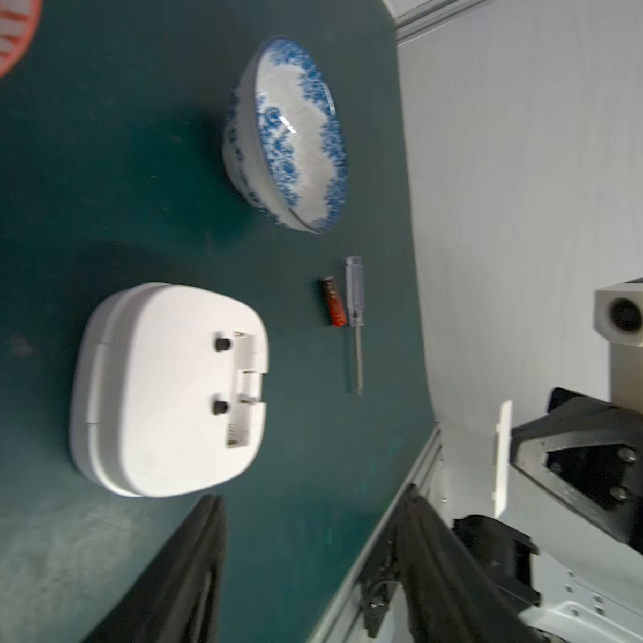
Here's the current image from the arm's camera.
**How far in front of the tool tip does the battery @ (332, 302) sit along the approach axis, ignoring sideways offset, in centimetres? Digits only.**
25.4

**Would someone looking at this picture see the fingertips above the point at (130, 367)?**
no

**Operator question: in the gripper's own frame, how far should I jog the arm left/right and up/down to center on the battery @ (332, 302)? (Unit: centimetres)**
right: 1.8, down: 6.2

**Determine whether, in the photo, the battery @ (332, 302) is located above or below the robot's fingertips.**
above

